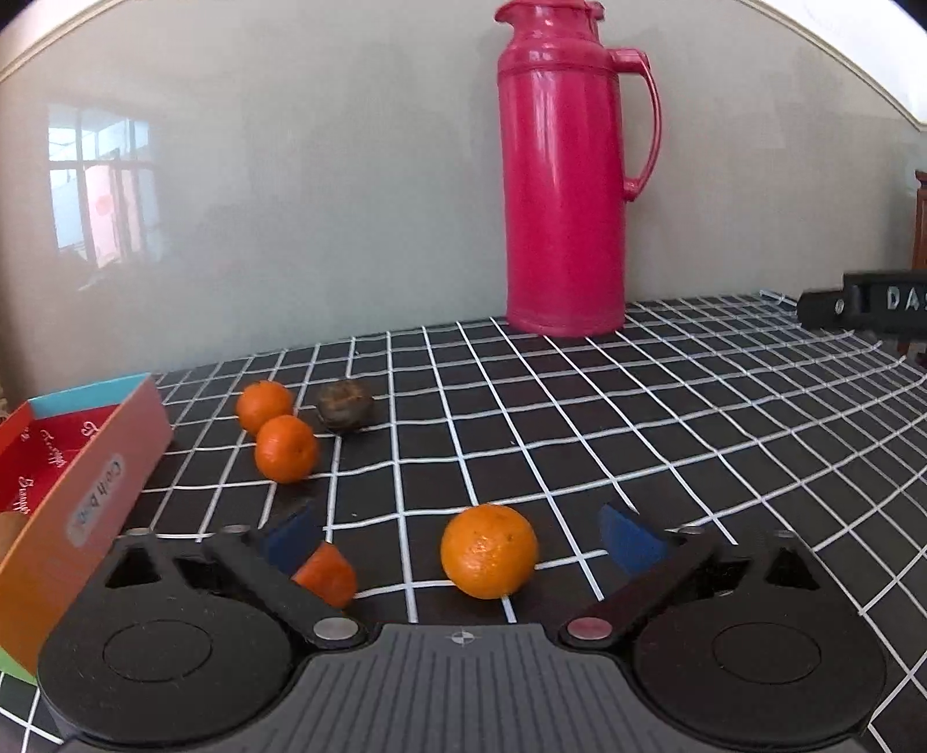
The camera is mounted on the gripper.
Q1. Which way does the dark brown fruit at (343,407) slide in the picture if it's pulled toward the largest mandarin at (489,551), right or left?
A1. Right.

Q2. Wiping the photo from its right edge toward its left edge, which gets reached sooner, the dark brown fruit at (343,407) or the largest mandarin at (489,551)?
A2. The largest mandarin.

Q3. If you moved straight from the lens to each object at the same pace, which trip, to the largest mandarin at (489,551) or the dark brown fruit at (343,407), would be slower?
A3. The dark brown fruit.

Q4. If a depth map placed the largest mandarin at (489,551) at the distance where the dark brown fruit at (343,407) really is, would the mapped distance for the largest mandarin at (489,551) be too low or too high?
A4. Too high.

